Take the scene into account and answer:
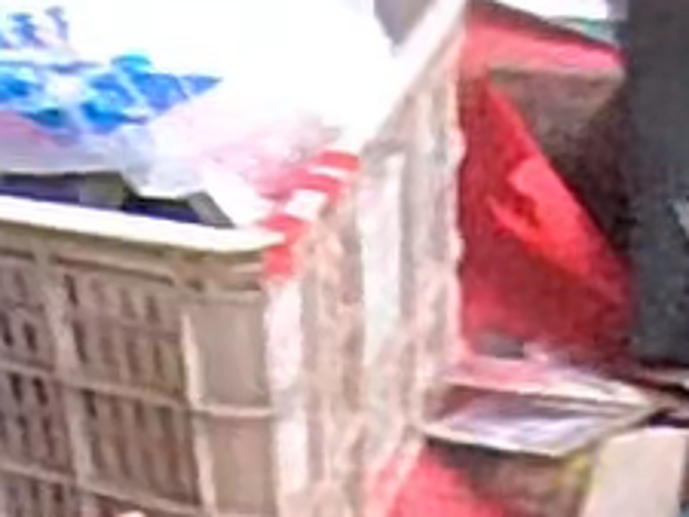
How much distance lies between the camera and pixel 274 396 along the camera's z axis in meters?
1.063

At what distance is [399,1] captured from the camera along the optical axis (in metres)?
1.191

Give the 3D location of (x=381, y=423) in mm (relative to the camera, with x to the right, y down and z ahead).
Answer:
(23, 107, 1243)

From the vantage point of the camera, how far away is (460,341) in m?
1.368

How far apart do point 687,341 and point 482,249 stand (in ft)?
0.613

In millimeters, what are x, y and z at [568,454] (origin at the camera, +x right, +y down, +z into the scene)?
(142, 125, 1243)

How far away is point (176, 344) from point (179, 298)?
3.4cm

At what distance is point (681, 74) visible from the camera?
4.505 feet

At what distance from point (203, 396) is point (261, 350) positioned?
0.051m

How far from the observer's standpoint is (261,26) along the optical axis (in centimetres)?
111.1

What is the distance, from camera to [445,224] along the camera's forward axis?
4.235 ft

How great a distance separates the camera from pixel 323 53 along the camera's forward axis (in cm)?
112.5

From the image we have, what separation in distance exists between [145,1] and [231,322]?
0.195 m

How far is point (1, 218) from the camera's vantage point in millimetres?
1033

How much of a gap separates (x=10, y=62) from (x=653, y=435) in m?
0.451

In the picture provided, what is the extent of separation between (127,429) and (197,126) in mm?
182

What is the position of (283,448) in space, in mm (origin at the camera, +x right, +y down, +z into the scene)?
(-35, 109, 1086)

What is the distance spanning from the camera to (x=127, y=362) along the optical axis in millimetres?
1063
